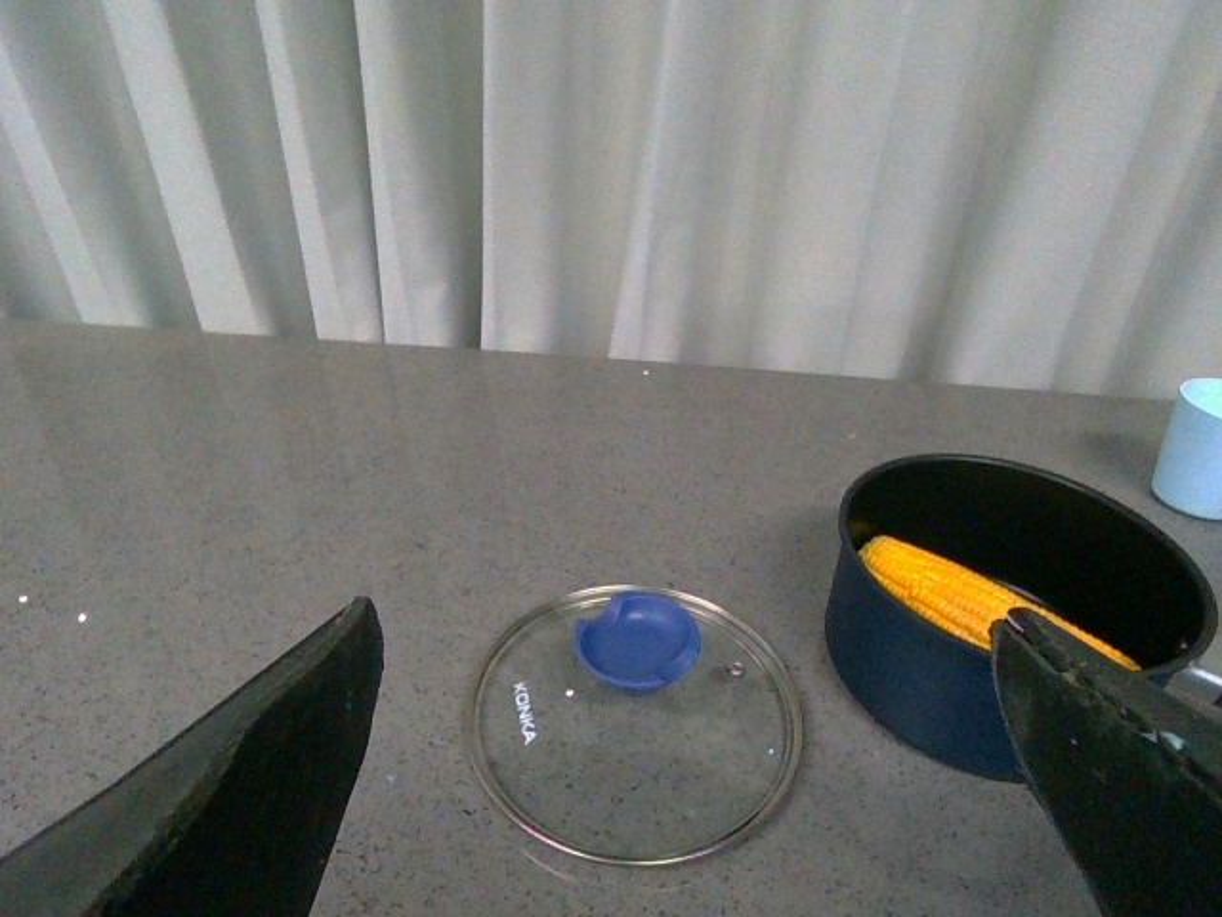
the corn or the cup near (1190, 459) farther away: cup
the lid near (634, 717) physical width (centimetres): 16.5
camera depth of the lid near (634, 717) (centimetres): 38.5
